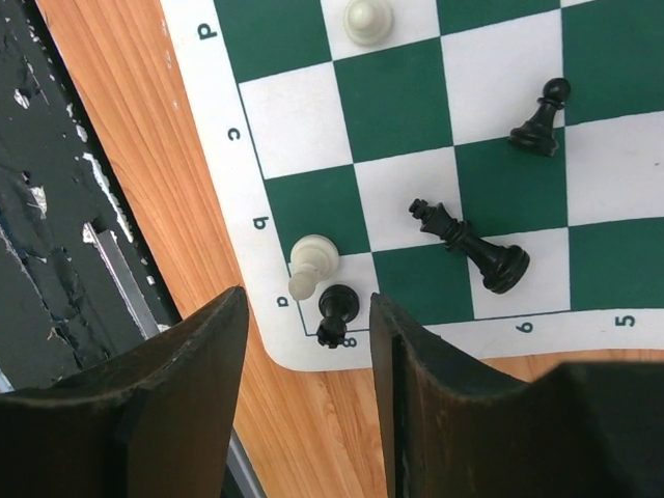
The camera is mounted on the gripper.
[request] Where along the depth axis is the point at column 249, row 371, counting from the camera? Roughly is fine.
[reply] around 22 cm
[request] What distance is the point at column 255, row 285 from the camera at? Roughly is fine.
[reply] around 20 cm
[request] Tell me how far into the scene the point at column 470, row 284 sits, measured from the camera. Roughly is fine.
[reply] around 18 cm
